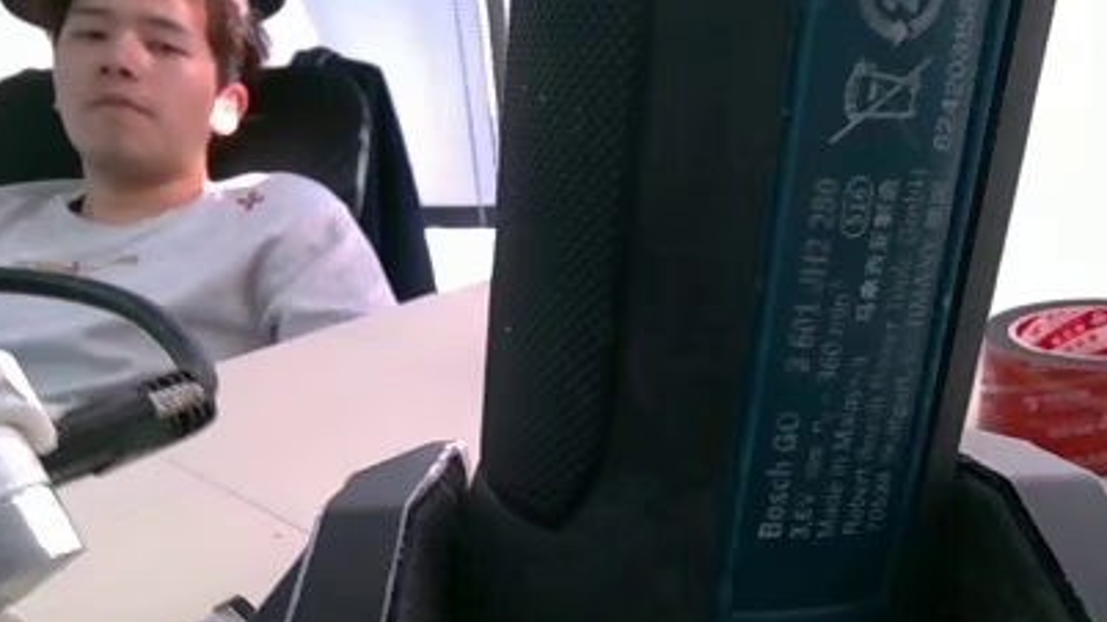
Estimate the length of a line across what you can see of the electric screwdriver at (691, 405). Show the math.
Physical span: about 3.2 cm
Edge pixels: (487, 388), (959, 428)
Span in pixels = sqrt((959 - 487)^2 + (428 - 388)^2) = 474 px
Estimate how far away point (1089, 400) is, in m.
0.519
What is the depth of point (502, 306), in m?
0.075
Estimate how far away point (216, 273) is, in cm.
102.3
